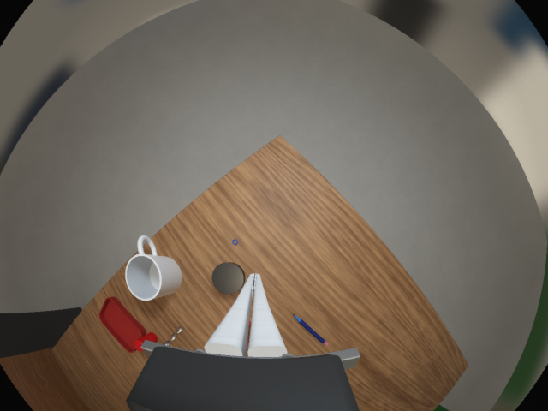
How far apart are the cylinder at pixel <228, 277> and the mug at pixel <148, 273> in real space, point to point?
16.5 cm

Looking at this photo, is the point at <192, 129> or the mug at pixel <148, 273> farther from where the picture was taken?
The point at <192, 129>

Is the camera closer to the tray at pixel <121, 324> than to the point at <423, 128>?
Yes

